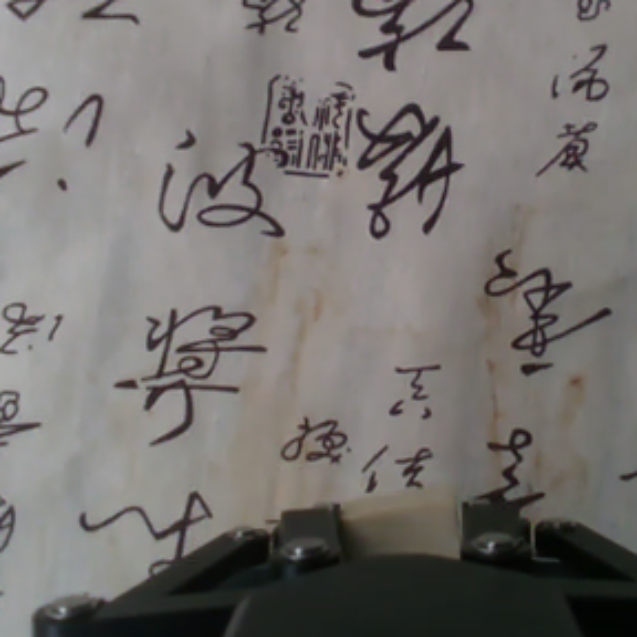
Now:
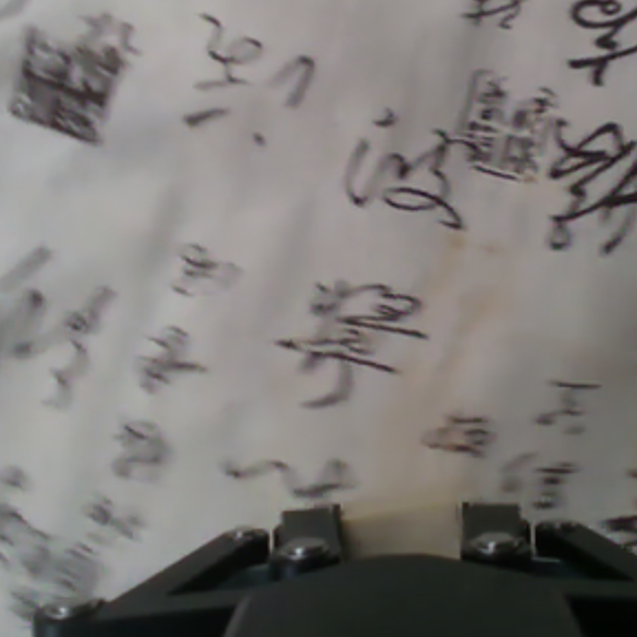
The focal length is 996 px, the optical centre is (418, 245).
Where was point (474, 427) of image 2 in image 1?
[327, 432]
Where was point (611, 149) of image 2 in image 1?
[415, 129]
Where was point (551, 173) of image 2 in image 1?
[361, 163]
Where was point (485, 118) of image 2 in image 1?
[287, 122]
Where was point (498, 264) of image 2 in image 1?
[323, 263]
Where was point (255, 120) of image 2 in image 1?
[54, 167]
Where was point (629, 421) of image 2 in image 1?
[480, 394]
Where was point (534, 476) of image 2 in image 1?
[394, 469]
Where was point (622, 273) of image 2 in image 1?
[446, 248]
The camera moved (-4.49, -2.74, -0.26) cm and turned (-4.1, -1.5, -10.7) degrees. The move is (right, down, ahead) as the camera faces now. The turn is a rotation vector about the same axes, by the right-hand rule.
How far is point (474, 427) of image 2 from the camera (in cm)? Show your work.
Same point in image 1: (327, 432)
Lens distortion: small
Corrected for the turn = (327, 432) rotated by (4.1, 1.5, 10.7) degrees = (328, 342)
Disparity in x = 328 - 474 = -146 px
Pixels from centre = 328 - 418 = -90 px
Depth = (focal length * move right - pixels from centre * move ahead) / disparity = (996 * (-4.49) - (-90) * (-0.26)) / (-146) = (-4472.04 - 23.4) / (-146) = -4495.44 / (-146) = 30.8 cm
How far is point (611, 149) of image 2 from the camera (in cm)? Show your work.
Same point in image 1: (415, 129)
Lens distortion: small
Corrected for the turn = (415, 129) rotated by (4.1, 1.5, 10.7) degrees = (470, 60)
Disparity in x = 470 - 611 = -141 px
Pixels from centre = 470 - 418 = 52 px
Depth = (focal length * move right - pixels from centre * move ahead) / disparity = (996 * (-4.49) - 52 * (-0.26)) / (-141) = (-4472.04 - (-13.52)) / (-141) = -4458.52 / (-141) = 31.6 cm
